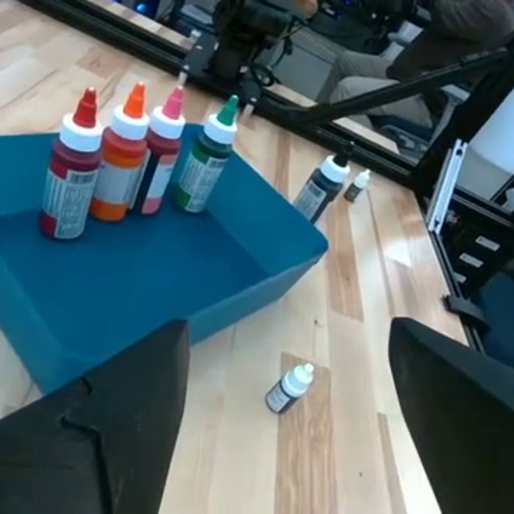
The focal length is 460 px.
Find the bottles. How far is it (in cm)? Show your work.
Position in the image: (127, 159)
Opposite edges: (111, 221), (135, 83)
Size in the image = sqrt((135 - 111)^2 + (221 - 83)^2) = 140 px
Actual size ≈ 11.8 cm
Distance from the camera = focal length * actual size / size in the image = 460 * 11.8 / 140 = 38.8 cm
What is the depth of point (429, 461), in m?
0.087
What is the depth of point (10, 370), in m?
0.277
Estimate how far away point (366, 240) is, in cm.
58.7
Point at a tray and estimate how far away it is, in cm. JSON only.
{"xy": [136, 279], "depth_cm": 37.3}
